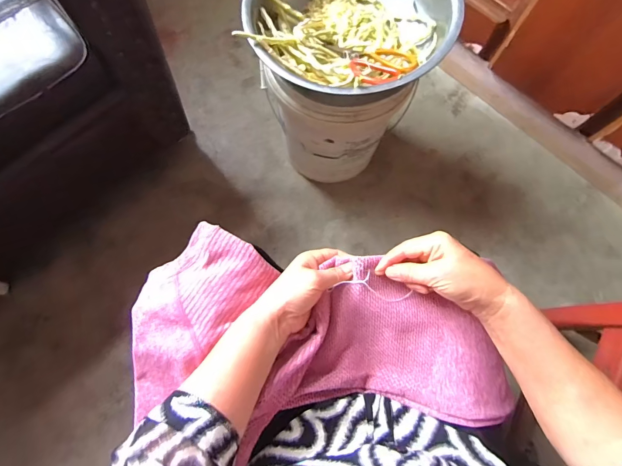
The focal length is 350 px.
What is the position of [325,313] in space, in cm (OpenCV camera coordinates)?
(1.7, 9.3, 40.8)

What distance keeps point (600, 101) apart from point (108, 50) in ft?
3.208

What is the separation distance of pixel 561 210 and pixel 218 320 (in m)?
0.917

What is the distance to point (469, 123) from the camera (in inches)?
38.42

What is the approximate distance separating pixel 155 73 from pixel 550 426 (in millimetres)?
753

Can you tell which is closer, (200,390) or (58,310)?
(200,390)

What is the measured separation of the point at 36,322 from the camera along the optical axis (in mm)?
781

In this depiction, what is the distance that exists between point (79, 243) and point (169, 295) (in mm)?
648

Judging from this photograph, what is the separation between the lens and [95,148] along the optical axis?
0.815 meters

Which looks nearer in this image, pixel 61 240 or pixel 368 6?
pixel 368 6

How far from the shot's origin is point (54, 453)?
2.417ft

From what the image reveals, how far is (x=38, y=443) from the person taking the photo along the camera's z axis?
0.730 m

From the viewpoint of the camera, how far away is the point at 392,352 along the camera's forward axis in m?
0.424

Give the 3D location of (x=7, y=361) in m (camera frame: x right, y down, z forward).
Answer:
(-0.663, 0.281, 0.755)

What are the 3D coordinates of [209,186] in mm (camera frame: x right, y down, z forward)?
(-269, -123, 905)

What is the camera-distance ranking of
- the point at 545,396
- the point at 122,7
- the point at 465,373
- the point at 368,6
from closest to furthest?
the point at 545,396
the point at 465,373
the point at 122,7
the point at 368,6

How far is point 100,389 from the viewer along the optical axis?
0.755 metres

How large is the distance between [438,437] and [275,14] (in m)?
0.702

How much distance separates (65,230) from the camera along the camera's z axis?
85.0cm

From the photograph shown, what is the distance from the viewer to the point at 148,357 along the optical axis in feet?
1.265

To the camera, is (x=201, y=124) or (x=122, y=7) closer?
(x=122, y=7)

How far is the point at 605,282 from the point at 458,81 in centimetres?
64.7

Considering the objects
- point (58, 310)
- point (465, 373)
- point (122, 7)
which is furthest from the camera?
point (58, 310)
